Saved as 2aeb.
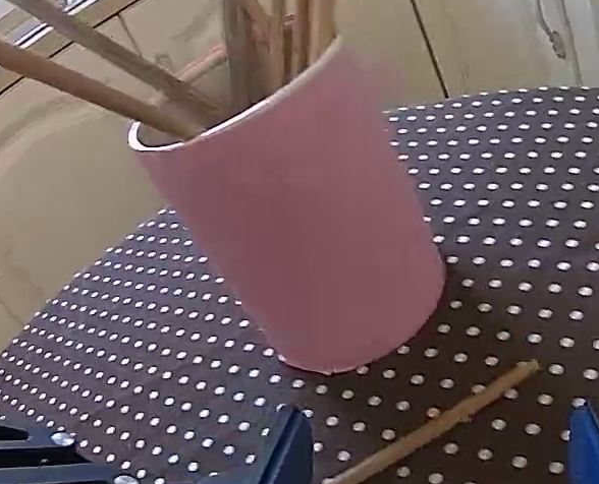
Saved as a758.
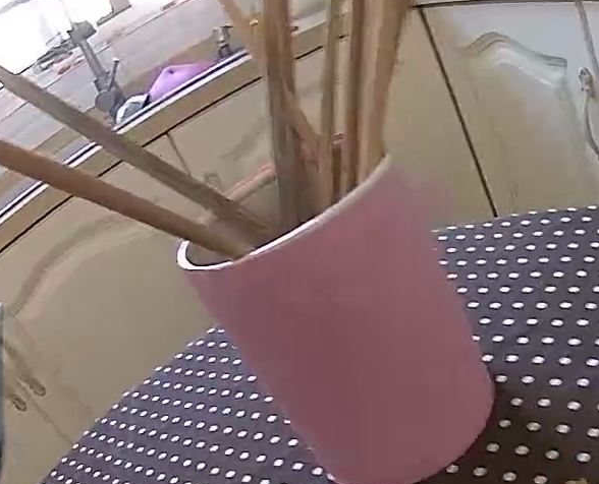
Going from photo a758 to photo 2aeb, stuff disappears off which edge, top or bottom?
Top
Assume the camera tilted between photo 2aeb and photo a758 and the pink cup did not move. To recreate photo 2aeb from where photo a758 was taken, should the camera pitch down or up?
Down
